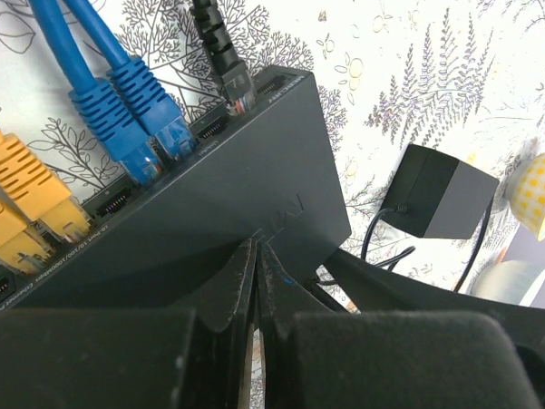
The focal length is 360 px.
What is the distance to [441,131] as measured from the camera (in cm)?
27.7

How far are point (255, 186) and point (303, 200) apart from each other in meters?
0.031

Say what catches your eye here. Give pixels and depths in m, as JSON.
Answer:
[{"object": "black power adapter", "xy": [447, 199], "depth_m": 0.240}, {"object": "switch", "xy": [229, 194], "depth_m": 0.127}]

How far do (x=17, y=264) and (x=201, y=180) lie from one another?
0.059 m

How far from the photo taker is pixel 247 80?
0.391 ft

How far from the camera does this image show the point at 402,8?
19.0cm

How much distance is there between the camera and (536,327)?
13.0cm

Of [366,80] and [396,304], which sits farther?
[366,80]

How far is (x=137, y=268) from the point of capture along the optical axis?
11.3cm

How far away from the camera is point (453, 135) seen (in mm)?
294

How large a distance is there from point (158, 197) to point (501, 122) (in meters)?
0.362

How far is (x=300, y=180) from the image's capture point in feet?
0.497

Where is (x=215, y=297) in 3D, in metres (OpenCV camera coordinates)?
(-0.014, 0.022, 0.085)

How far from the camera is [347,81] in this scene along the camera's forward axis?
18.5 cm

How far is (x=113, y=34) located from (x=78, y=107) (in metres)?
0.027

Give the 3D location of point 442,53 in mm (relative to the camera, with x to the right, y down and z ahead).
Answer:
(109, -98, 232)

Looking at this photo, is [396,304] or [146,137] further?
[396,304]

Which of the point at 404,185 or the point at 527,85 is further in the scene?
the point at 527,85
